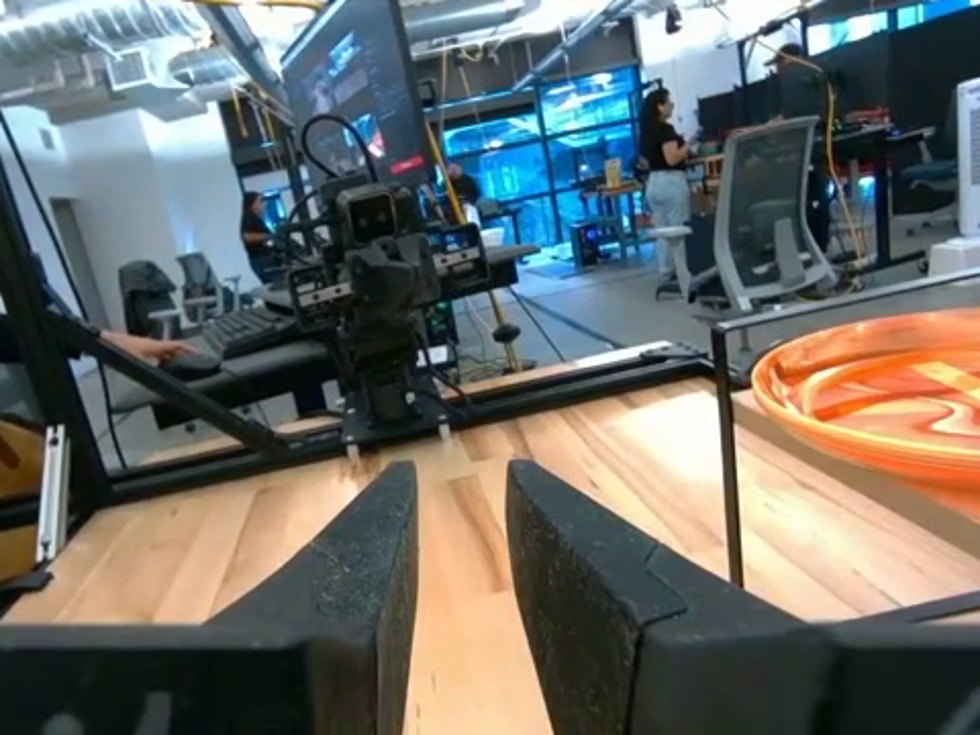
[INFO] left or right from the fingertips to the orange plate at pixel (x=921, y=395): Right
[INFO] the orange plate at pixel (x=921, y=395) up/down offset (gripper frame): Down by 4.0 centimetres
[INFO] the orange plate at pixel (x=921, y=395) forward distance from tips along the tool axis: 13.7 centimetres
